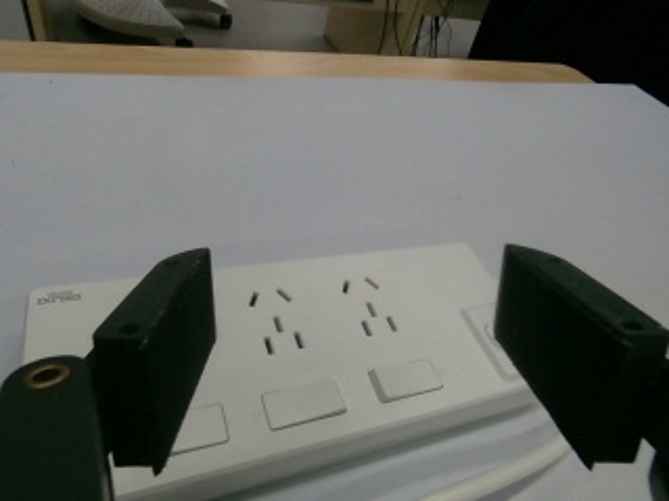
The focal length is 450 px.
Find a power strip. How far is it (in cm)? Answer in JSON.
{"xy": [360, 364], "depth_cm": 18.2}
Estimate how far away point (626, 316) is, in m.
0.07
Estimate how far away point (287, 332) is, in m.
0.18
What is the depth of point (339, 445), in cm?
16.2
